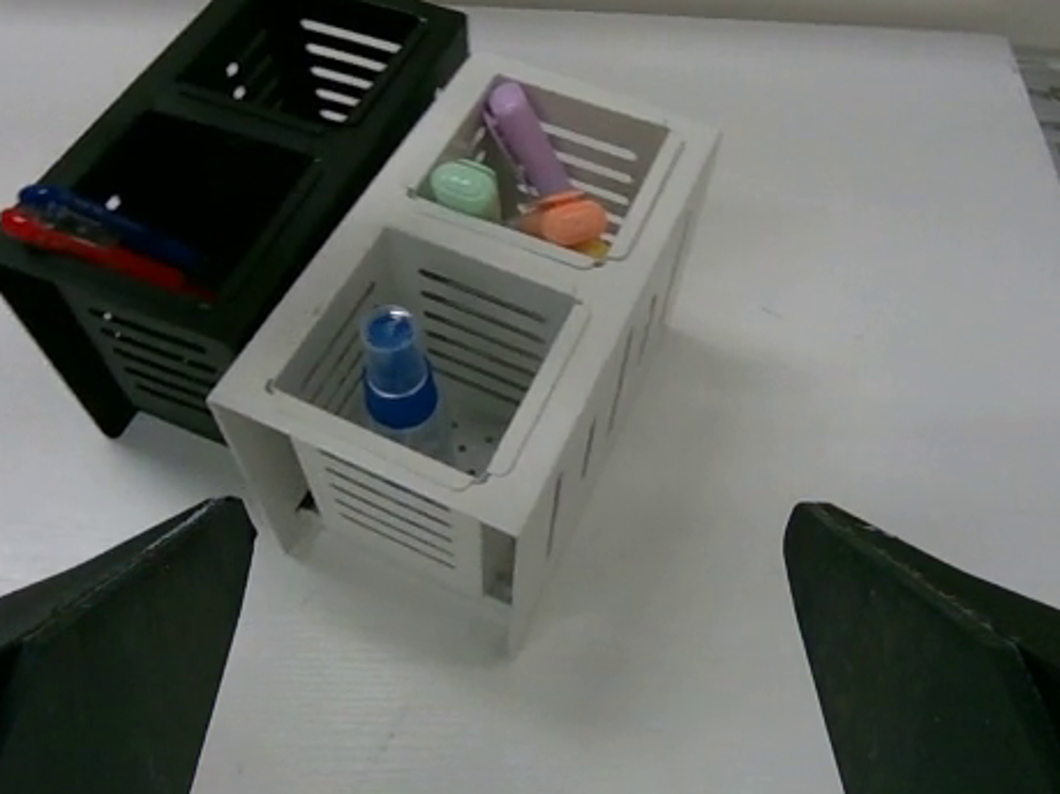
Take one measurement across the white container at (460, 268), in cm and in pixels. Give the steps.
Physical span ≈ 19.7 cm
Edges: (357, 539), (567, 79)
Span in pixels = √((567 - 357)² + (539 - 79)²) = 506 px
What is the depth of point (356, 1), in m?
0.384
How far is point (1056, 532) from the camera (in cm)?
39.2
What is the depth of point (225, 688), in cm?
35.4
